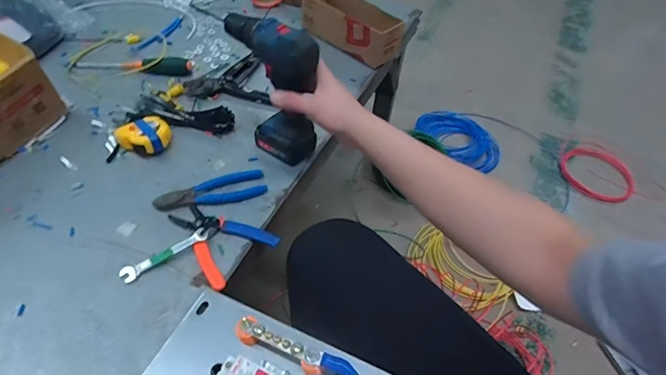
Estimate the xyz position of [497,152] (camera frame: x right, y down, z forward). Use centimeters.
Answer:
(56.8, -11.9, 146.6)

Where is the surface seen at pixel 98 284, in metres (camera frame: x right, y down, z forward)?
(-0.309, 0.127, 0.559)

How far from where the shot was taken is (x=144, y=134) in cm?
69.0

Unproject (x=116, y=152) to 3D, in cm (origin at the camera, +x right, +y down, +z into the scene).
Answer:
(-35.8, -5.8, 70.1)

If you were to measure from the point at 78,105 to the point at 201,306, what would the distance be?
0.50m

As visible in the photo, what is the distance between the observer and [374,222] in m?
1.20

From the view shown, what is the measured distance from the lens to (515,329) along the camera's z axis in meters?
0.98

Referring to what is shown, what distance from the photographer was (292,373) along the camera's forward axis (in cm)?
46.9

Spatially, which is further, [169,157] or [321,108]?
[169,157]

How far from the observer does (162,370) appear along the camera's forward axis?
478mm

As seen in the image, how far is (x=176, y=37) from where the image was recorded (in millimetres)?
950

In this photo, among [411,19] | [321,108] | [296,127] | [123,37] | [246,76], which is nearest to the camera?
[321,108]

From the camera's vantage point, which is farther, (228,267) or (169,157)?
(169,157)

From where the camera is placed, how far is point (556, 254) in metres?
0.42

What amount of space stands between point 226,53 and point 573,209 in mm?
1152

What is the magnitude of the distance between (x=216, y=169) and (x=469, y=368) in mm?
471

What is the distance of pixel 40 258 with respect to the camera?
57.7 cm

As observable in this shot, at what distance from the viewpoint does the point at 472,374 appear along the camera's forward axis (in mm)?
479

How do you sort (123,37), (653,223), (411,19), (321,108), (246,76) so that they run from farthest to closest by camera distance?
1. (653,223)
2. (411,19)
3. (123,37)
4. (246,76)
5. (321,108)

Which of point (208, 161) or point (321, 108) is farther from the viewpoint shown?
point (208, 161)

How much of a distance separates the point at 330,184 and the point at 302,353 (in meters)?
0.78

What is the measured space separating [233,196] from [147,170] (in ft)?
0.51

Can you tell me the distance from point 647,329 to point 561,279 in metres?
0.09
